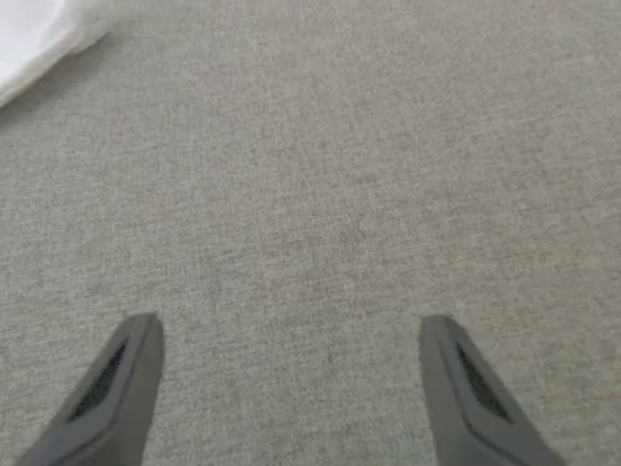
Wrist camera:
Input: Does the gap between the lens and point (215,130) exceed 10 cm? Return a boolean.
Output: true
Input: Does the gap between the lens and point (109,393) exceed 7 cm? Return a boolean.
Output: true
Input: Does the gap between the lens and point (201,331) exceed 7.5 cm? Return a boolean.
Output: true
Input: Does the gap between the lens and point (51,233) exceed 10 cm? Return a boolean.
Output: true
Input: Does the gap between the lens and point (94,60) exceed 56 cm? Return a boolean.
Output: false
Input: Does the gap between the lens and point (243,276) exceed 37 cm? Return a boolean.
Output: false
